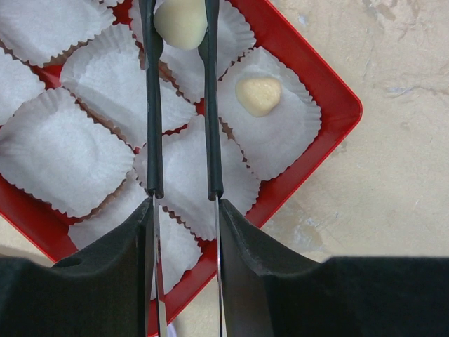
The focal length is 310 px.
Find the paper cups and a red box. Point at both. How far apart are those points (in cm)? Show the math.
Paper cups: at (59, 151), depth ≈ 22.4 cm
Red box: at (339, 105), depth ≈ 20.5 cm
Offset in the image plane ≈ 20.0 cm
Depth offset = 22.4 - 20.5 = 1.9 cm
Distance = √(offset in the image plane² + depth offset²) = √(20.0² + 1.9²) = 20.1 cm
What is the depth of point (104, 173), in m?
0.224
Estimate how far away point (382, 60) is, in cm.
25.4
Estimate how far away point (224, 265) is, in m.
0.113
